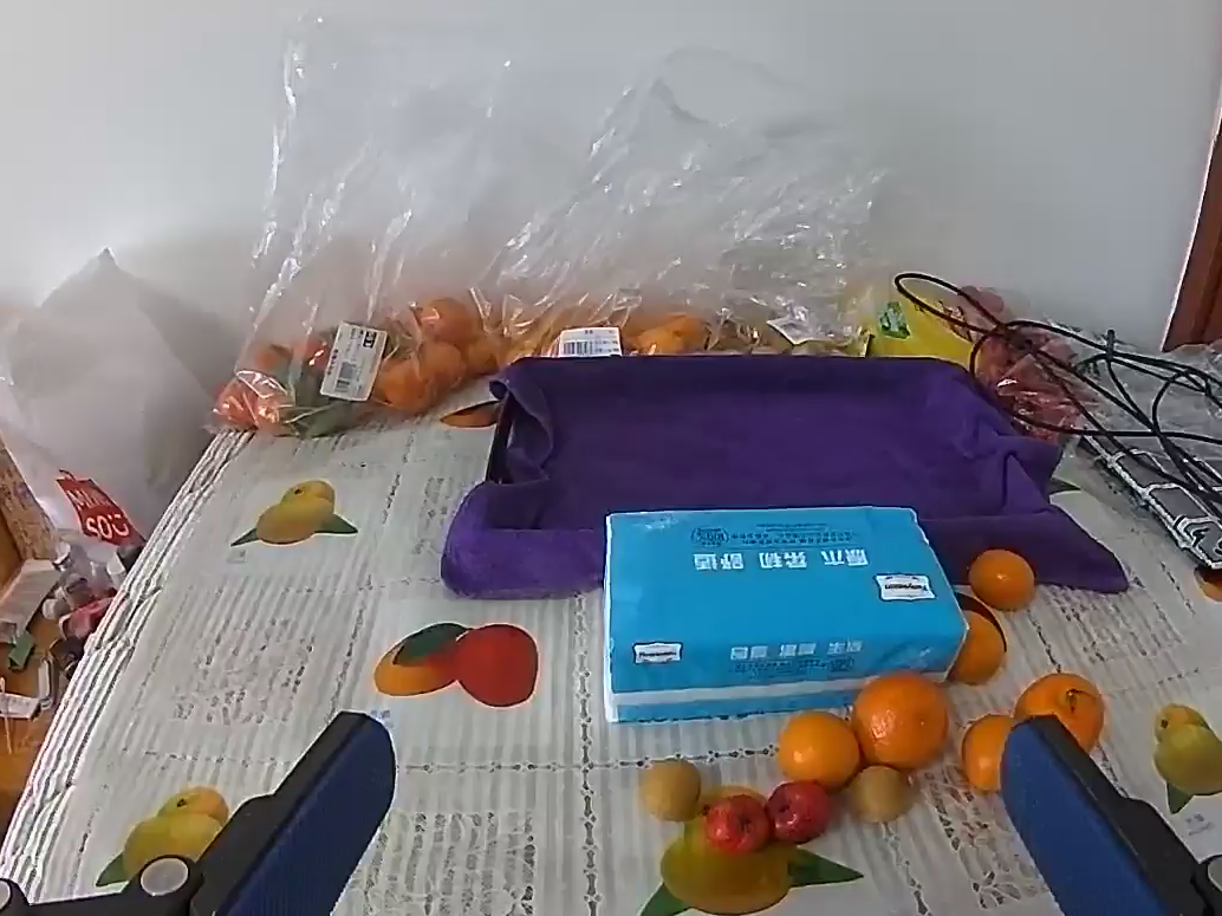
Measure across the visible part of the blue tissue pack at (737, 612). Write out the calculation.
Physical span ≈ 15.4 cm
Opposite edges: (604, 618), (957, 603)
Span in pixels = sqrt((957 - 604)^2 + (618 - 603)^2) = 353 px
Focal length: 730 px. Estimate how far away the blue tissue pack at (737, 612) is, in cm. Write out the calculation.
Depth = focal length * physical span / span in pixels = 730 * 15.4 / 353 = 31.8 cm
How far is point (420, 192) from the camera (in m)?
0.422
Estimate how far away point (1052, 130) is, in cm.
56.7
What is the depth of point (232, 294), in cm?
55.7
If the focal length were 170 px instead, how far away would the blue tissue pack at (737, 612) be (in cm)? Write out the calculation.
Depth = focal length * physical span / span in pixels = 170 * 15.4 / 353 = 7.4 cm
